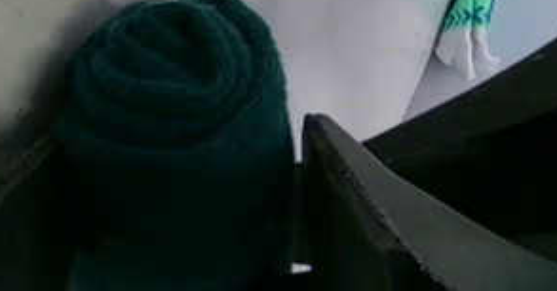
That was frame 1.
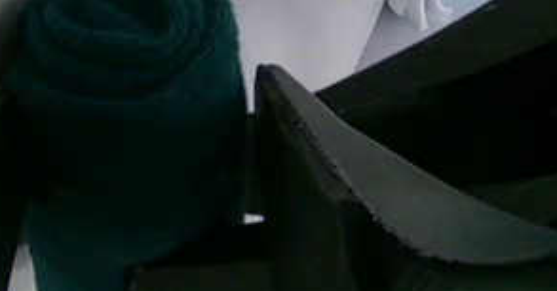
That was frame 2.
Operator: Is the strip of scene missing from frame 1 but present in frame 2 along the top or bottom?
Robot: bottom
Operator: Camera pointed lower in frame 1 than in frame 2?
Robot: no
